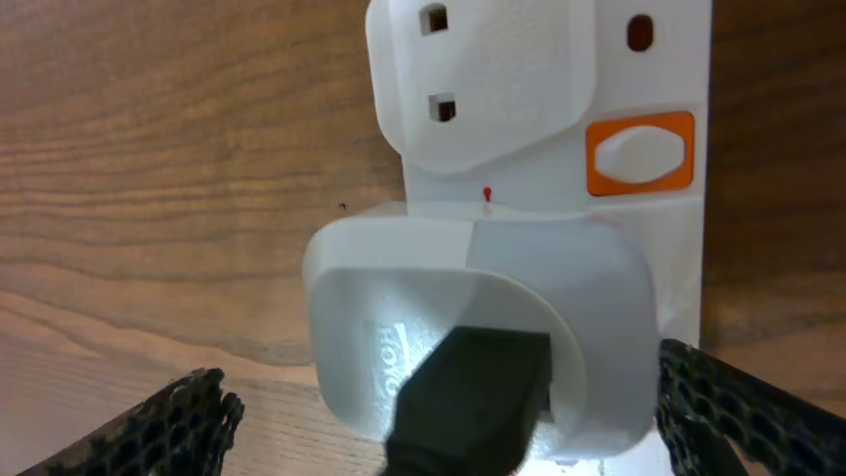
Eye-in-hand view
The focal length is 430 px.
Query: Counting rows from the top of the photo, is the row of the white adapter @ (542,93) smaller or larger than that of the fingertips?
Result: smaller
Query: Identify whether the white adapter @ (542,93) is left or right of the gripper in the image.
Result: right
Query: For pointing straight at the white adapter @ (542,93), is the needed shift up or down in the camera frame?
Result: up
